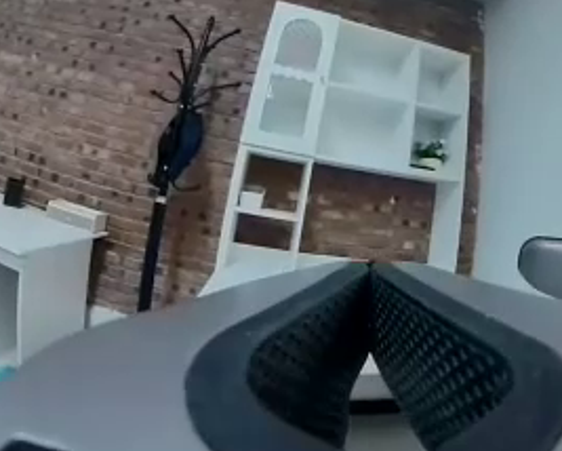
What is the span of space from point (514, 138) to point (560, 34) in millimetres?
609

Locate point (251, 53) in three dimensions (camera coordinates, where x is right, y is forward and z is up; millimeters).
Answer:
(-193, 1543, 885)

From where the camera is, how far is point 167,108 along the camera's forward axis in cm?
157.0

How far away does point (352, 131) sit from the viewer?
1534 millimetres

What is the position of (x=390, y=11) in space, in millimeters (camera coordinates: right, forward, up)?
(624, 1523, 1260)

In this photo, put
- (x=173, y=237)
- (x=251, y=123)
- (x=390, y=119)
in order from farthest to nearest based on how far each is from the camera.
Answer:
(x=173, y=237)
(x=390, y=119)
(x=251, y=123)

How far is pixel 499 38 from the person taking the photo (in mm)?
1400

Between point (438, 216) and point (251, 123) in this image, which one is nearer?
point (251, 123)

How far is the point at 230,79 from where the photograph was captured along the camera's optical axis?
1559 mm

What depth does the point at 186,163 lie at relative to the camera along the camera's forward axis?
4.214ft

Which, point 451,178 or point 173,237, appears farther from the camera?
point 173,237

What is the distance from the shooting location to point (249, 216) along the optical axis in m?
1.64

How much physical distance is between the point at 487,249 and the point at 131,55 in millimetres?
2224

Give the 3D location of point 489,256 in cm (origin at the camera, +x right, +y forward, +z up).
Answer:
(112.0, 158.7, -24.1)

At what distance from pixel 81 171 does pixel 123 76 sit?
20.88 inches

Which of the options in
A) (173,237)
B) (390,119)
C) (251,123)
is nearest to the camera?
(251,123)

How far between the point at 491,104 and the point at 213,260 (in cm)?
180.0

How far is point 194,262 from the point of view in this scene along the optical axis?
1.67 m

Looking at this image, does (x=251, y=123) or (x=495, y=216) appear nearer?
(x=251, y=123)

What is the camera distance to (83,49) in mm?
1512

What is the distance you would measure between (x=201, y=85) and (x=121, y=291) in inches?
43.97

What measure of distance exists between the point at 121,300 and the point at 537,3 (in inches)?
107.02

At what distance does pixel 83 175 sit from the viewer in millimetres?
1600
